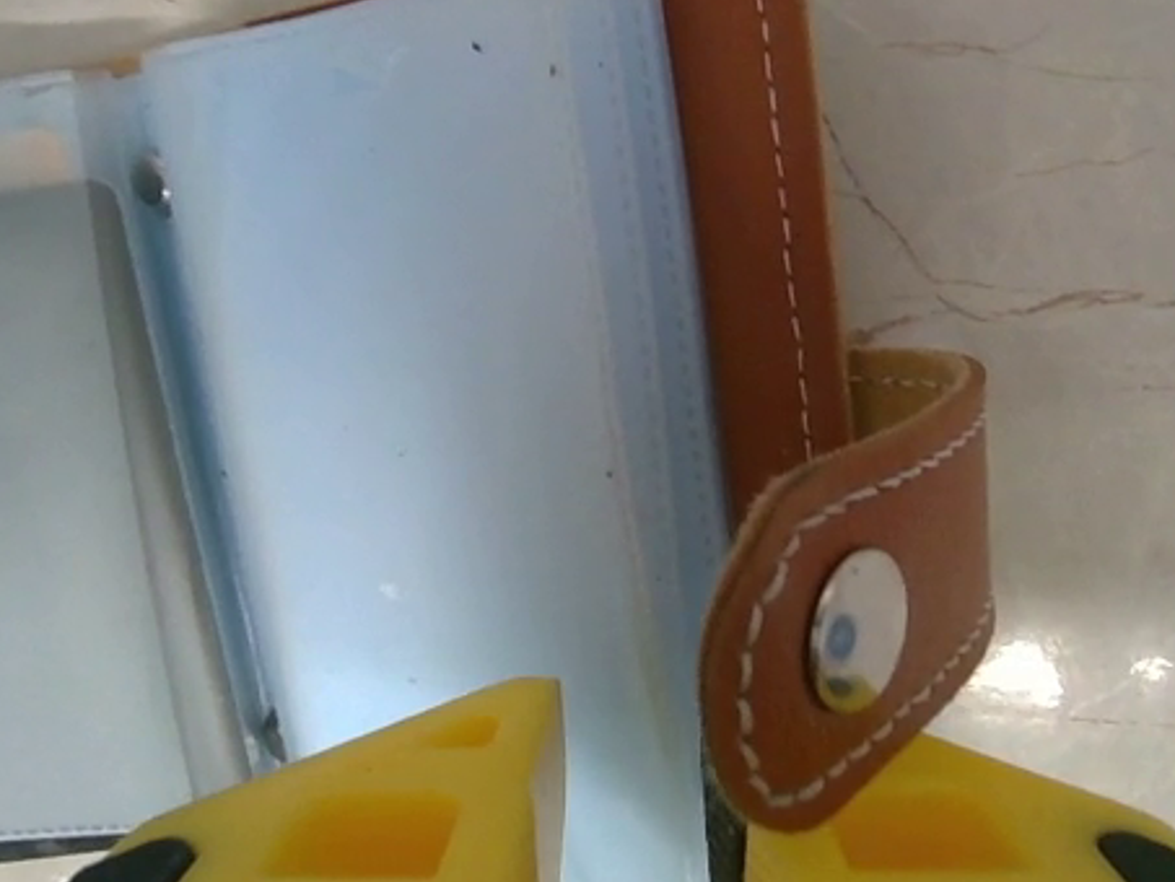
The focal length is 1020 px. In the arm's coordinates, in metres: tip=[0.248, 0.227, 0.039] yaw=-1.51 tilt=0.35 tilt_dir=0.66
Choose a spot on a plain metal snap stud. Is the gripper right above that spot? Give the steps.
Plain metal snap stud: at (859, 621)
Going straight down, the gripper lands at: (645, 707)
Error right in the image ≈ 0.019 m
Error up in the image ≈ 0.022 m
Image right, in the arm's axes = (cos(yaw), sin(yaw)) = (cos(-1.51), sin(-1.51)) = (0.061, -0.998)
Image up, in the arm's axes = (-sin(yaw), cos(yaw)) = (0.998, 0.061)
Move = error right × image right + error up × image up = 0.019 × (0.061, -0.998) + 0.022 × (0.998, 0.061) = (0.023, -0.018) m
Target = tip + move = (0.248, 0.227) + (0.023, -0.018) = (0.271, 0.209) m
Distance to move = √(0.023² + (-0.018)²) = 0.029 m
Lined up (within 0.02 m)? 0.029 ≥ 0.02, so no
